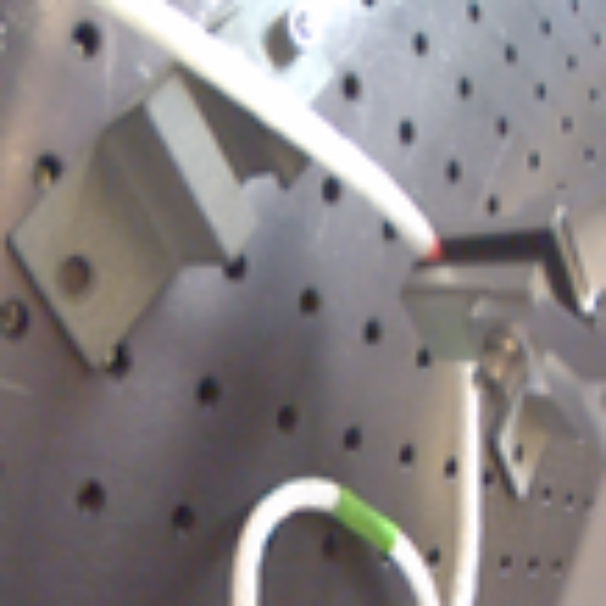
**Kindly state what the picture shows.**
The picture shows metal brackets and white cabling on a perforated metal surface.

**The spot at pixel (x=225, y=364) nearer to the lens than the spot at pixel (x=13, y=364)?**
Nope.

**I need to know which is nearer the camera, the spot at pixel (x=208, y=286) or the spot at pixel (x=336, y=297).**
spot at pixel (x=208, y=286)

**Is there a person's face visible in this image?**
No, no face is visible.

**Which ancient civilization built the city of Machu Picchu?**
The Inca civilization

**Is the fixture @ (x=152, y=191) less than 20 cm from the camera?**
Yep.

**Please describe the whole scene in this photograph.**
The photograph shows a grey metal surface perforated with many holes. A bent metal bracket sits on the left, and another metal assembly stands on the right. White cable runs across the upper part of the view and also forms a loop with a green band near the bottom.

